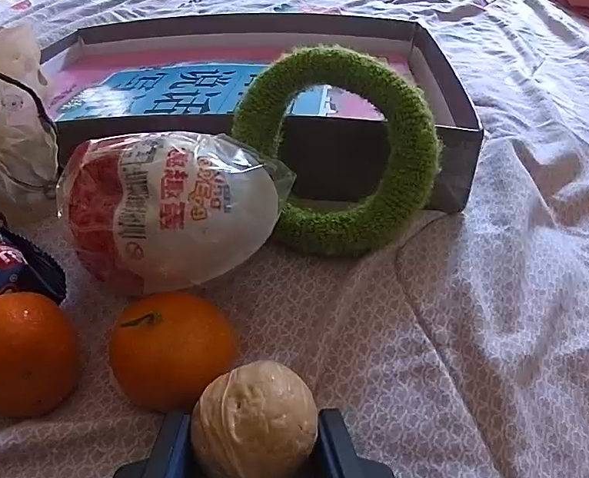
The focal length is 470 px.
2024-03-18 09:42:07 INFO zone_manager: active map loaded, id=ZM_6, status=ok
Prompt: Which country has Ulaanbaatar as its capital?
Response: Ulaanbaatar is the capital of Mongolia.

Prompt: Estimate how far the tan walnut at x=254, y=436 lies from the shallow dark box at x=461, y=151 in the physical scene. No need to be exact.
Response: Around 5 inches.

Prompt: Depth reading at the tan walnut at x=254, y=436? No need to be exact.
Response: Around 4 inches.

Prompt: What's the camera's distance to the shallow dark box at x=461, y=151? No need to be exact.
Response: Around 7 inches.

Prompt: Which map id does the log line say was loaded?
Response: The log line says the map with id ZM_6 was loaded.

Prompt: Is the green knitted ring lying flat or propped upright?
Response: Propped upright

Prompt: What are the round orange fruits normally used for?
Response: Eating

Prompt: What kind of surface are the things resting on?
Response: They are resting on a pale, wrinkled cloth with a small printed pattern.

